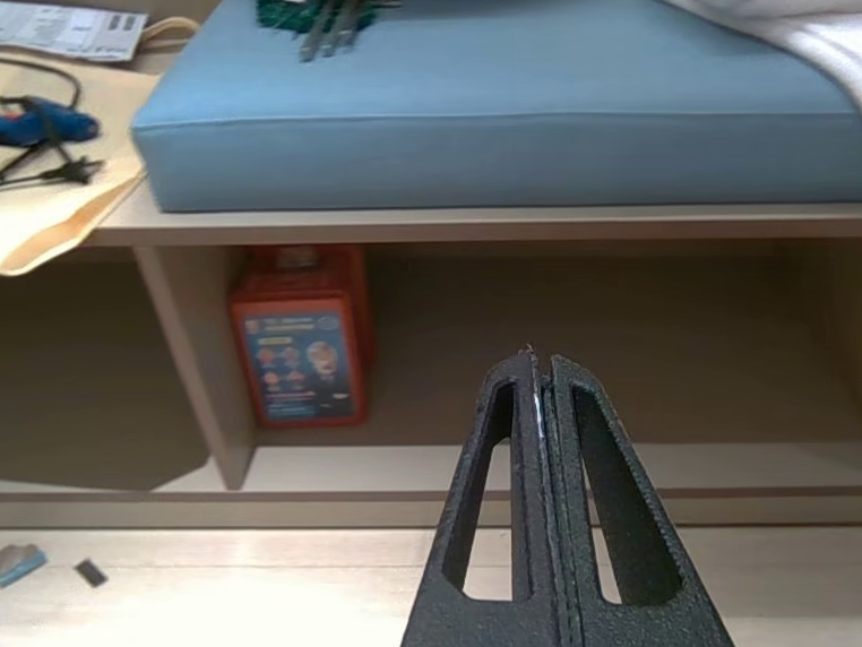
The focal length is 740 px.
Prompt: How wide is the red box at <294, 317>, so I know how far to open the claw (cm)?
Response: 14.1 centimeters

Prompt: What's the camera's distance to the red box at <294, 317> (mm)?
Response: 824 millimeters

